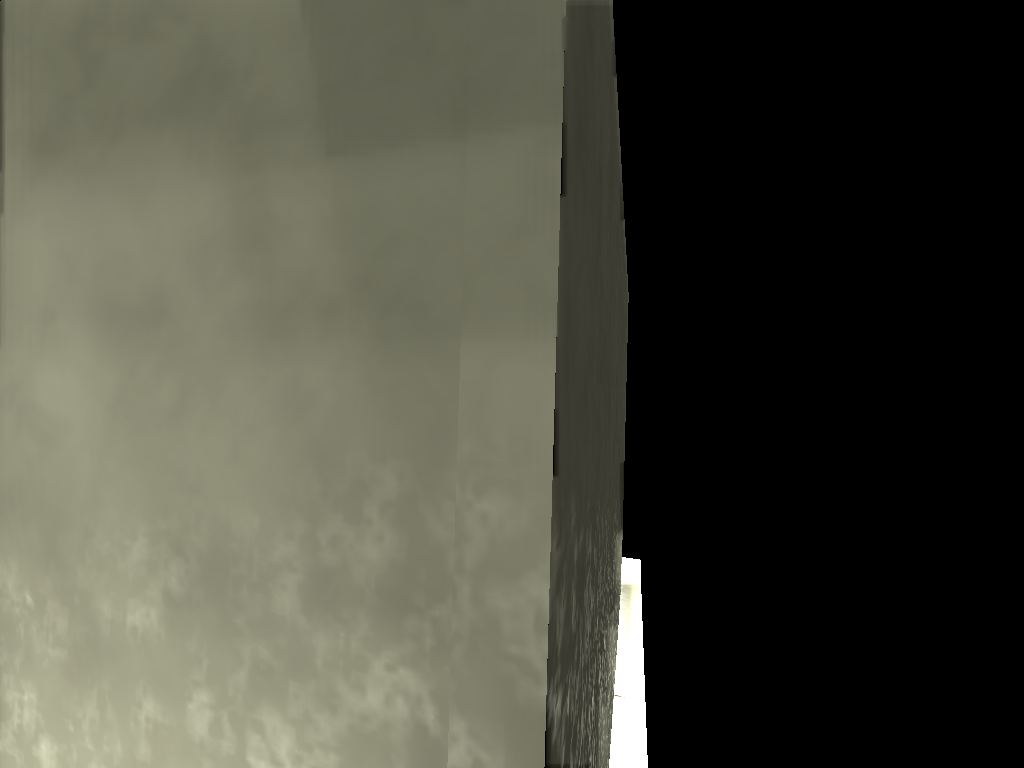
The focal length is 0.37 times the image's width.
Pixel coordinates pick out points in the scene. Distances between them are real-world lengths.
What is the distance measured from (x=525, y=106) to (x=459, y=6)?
14.2 centimetres

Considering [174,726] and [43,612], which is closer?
[174,726]

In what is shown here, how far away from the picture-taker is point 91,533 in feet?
1.890

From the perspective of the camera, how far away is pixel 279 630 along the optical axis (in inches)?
18.67

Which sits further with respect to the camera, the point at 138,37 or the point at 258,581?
the point at 138,37

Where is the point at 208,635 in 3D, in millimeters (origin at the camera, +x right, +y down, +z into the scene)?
(-383, 318, 507)

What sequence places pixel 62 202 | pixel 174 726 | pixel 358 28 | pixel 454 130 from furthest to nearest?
pixel 62 202
pixel 174 726
pixel 358 28
pixel 454 130

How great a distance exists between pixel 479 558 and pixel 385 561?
11.0 cm

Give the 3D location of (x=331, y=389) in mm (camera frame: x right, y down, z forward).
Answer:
(-207, 6, 460)

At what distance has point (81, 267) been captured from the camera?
596mm

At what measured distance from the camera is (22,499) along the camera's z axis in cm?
62.5

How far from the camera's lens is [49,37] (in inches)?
24.87

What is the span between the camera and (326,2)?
47.5 cm

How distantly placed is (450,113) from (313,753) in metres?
0.725

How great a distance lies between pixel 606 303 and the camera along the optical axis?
40.19 inches

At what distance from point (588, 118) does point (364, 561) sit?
65.6 centimetres

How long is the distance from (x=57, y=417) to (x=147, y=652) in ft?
1.222

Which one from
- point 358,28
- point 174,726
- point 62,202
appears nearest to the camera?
point 358,28

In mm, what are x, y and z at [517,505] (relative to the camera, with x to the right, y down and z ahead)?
(5, 119, 393)

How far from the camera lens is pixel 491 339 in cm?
40.5

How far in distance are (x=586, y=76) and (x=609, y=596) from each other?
1633mm

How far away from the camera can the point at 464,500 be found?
40.9cm

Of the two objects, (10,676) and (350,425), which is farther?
(10,676)
